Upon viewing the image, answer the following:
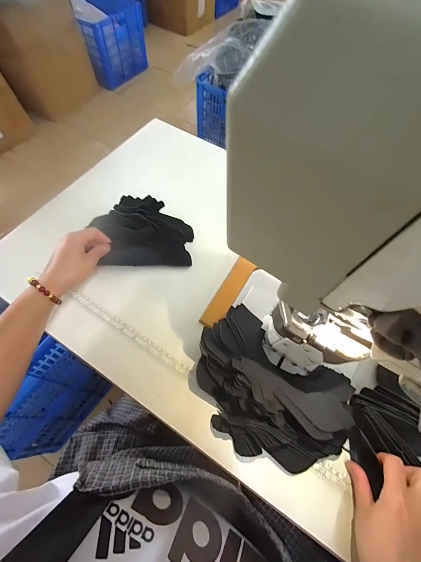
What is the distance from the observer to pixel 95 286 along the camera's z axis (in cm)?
47.9

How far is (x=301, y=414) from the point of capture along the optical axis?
340 millimetres

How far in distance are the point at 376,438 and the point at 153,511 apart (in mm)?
305

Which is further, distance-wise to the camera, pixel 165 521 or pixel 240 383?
pixel 240 383

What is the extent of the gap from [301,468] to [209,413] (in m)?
0.142

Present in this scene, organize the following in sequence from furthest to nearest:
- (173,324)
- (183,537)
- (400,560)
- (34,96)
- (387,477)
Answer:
(34,96) > (173,324) > (387,477) > (400,560) > (183,537)

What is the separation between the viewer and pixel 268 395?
1.138ft

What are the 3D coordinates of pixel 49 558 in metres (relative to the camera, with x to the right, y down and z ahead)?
(-0.110, 0.189, 0.183)

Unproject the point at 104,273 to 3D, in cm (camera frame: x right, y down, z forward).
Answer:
(-19.1, -1.3, 48.7)

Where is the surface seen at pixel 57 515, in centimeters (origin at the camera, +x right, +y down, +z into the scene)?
(-11.7, 17.9, 20.6)

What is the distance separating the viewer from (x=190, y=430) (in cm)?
38.4

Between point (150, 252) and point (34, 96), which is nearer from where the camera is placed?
point (150, 252)

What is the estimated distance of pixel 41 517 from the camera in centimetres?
20.5

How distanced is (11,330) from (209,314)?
28.4 cm

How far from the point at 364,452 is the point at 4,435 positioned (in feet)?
2.719

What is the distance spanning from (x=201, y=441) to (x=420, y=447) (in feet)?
0.967

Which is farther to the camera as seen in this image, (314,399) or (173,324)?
(173,324)

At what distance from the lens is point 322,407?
0.349 m

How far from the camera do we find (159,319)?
459mm

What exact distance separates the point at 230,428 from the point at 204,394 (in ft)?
0.203

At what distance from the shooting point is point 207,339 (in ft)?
1.307

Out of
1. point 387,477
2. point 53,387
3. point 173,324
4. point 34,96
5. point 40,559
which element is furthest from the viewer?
point 34,96

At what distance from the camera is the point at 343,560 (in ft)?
1.065
